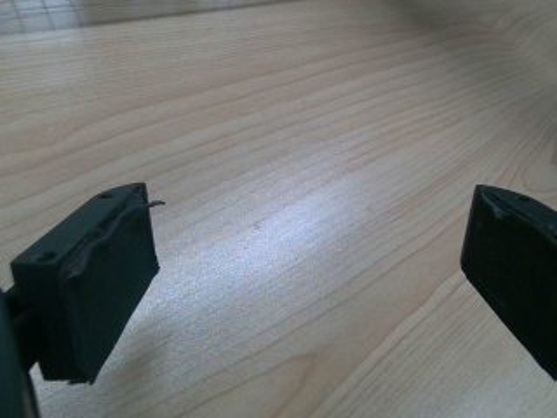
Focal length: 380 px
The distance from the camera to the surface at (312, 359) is 13 centimetres.
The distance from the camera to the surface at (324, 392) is 13 centimetres.
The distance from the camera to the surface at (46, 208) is 14 centimetres.
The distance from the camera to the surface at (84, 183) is 15 centimetres.
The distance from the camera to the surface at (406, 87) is 24 centimetres.
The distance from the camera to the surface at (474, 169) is 21 centimetres.
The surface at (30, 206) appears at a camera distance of 14 centimetres.
